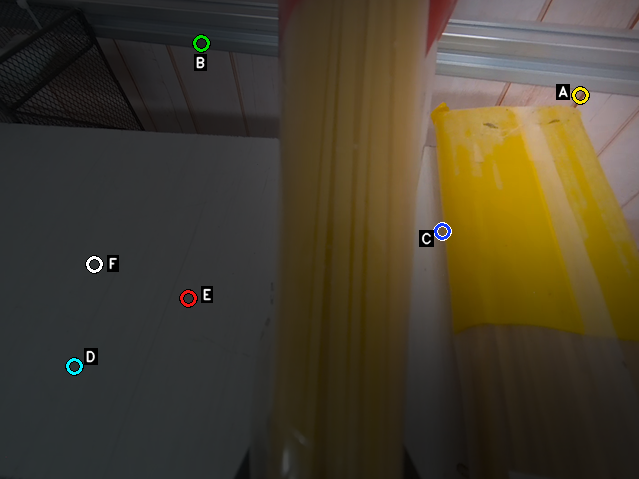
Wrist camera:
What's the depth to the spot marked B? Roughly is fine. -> 282mm.
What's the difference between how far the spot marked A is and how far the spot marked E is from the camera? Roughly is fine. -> 132mm.
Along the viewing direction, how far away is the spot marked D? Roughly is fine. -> 137mm.
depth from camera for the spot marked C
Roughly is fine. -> 173mm.
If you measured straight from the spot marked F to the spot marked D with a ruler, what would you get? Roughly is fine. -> 53mm.
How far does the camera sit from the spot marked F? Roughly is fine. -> 167mm.
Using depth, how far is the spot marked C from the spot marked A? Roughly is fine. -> 240mm.
